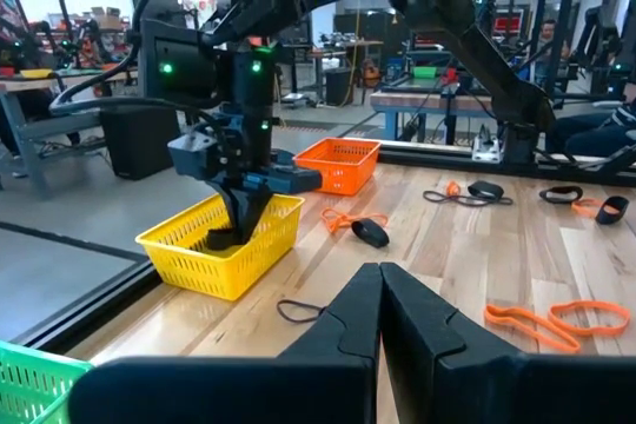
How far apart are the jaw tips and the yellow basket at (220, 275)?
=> approx 0.270 m
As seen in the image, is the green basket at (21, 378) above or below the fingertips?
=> In the image, the green basket at (21, 378) is below the fingertips.
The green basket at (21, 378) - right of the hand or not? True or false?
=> false
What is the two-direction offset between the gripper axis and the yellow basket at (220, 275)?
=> It's 0.126 m to the left and 0.114 m down.
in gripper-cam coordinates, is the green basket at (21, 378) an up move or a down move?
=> Go down.
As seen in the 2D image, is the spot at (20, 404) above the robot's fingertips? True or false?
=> False.
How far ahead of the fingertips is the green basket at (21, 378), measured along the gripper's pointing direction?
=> 0.090 m in the pointing direction.
